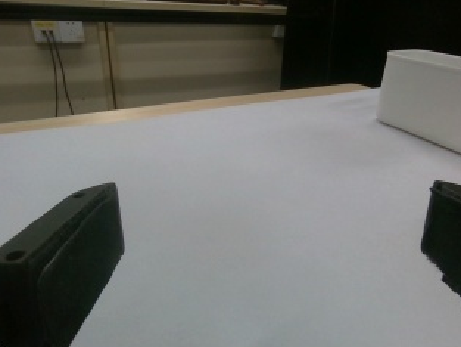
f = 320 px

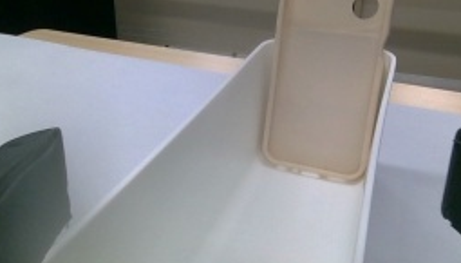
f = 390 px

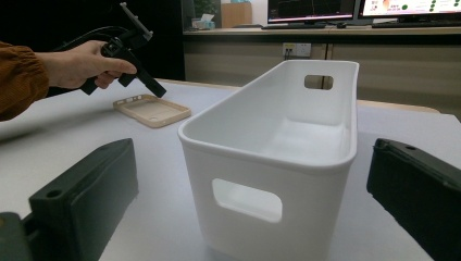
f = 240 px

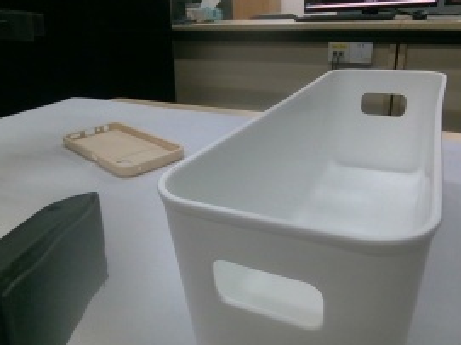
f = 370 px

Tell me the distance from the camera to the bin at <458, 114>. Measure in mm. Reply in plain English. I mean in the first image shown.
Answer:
The bin at <458, 114> sits about 360 mm away.
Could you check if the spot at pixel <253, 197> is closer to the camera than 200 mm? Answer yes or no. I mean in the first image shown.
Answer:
No.
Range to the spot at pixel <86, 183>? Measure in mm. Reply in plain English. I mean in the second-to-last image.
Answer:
Looks like 61 mm.
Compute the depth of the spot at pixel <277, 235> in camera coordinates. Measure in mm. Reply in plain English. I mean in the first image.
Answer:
Roughly 238 mm.
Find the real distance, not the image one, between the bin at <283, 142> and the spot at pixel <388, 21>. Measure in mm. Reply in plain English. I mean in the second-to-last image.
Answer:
They're about 1657 mm apart.
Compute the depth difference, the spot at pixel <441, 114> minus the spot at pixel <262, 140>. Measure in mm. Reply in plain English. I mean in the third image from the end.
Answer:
62 mm behind.
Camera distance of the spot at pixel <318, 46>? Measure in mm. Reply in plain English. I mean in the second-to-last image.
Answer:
It's roughly 1419 mm from the lens.
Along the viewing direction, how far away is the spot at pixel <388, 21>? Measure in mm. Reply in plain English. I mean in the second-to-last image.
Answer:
1493 mm or so.
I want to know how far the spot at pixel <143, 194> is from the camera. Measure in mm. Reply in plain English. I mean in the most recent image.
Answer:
It's roughly 346 mm from the lens.
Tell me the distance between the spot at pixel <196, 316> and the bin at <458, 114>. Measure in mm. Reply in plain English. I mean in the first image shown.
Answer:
369 mm or so.
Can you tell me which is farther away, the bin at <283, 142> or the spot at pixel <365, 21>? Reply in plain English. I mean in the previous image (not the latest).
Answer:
It's the spot at pixel <365, 21>.
